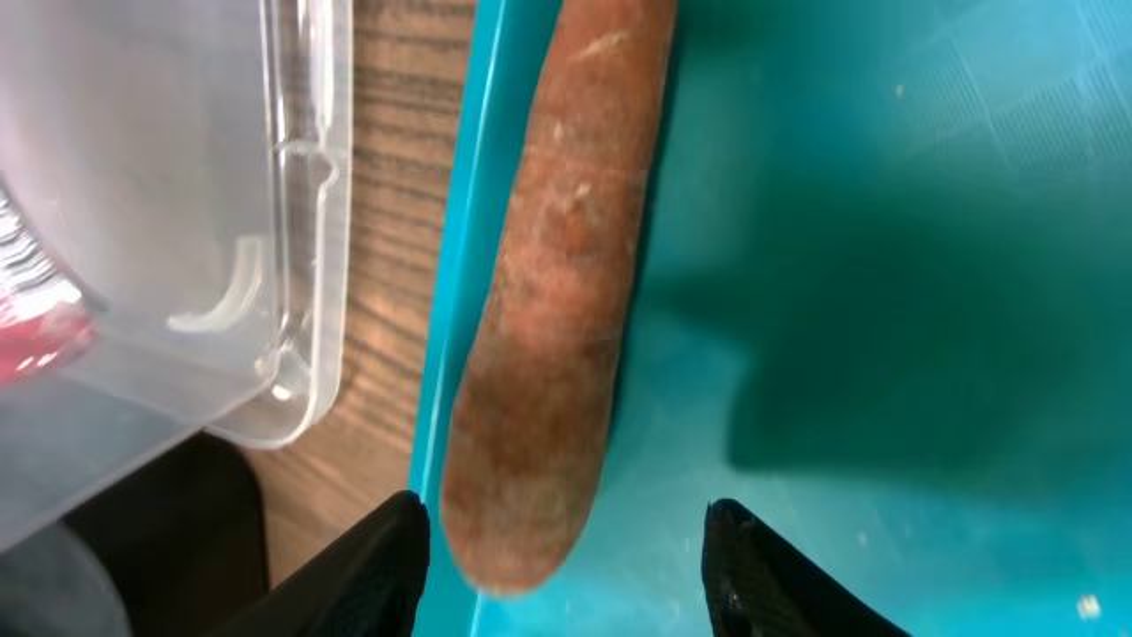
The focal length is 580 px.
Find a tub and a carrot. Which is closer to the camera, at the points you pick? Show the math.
Tub: at (179, 197), depth: about 13.6 cm
Carrot: at (558, 301), depth: about 8.6 cm
Comparison: 8.6 < 13.6
Closer to the camera: carrot
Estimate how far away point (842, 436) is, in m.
0.100
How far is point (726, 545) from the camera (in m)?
0.085
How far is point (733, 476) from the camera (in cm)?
11.0
